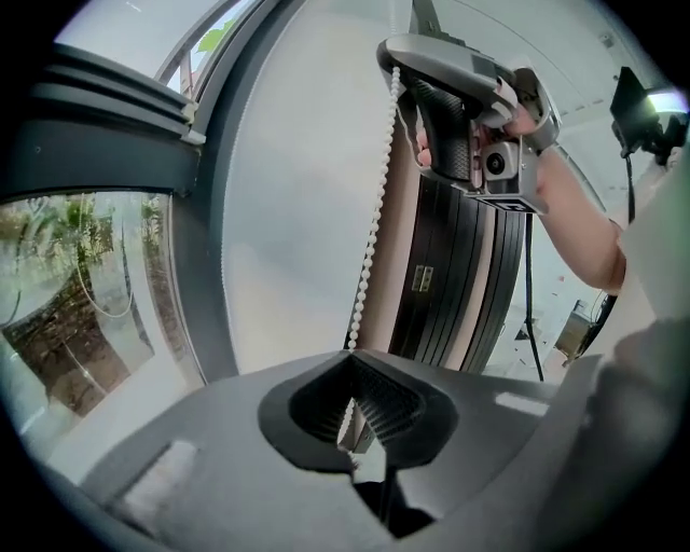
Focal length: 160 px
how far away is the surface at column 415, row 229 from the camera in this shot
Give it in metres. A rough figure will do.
0.27 m
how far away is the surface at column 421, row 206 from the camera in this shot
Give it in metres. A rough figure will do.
0.26 m
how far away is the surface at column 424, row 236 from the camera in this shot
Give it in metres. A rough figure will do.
0.28 m
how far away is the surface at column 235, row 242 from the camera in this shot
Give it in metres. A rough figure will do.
0.25 m
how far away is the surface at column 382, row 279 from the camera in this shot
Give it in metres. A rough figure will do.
0.31 m
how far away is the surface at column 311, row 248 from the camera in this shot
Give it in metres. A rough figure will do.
0.25 m
